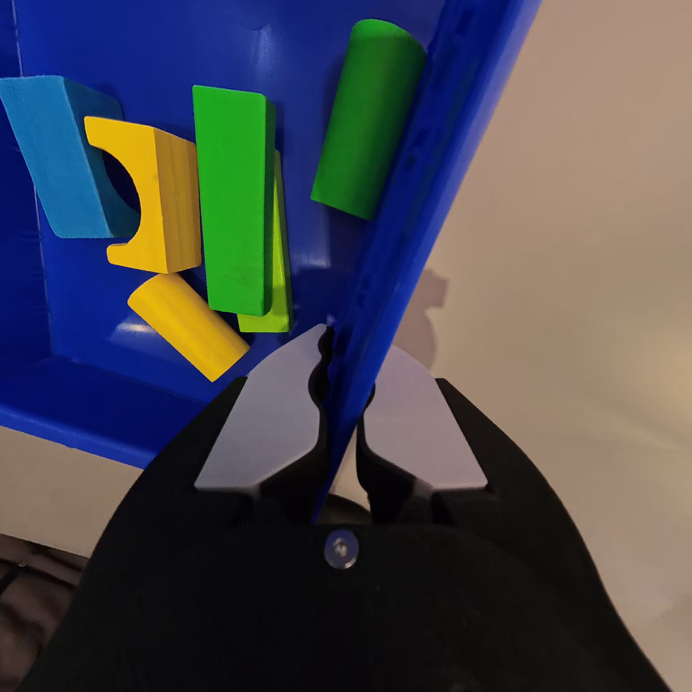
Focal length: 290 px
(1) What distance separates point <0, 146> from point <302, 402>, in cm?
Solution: 20.3
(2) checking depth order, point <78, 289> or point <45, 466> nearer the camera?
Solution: point <78, 289>
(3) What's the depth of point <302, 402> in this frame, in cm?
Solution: 8.6
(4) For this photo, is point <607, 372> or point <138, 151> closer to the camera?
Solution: point <138, 151>
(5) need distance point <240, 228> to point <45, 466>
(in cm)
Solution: 29.7
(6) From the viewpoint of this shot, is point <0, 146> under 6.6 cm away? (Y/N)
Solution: N
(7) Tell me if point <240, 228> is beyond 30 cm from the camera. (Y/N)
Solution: N
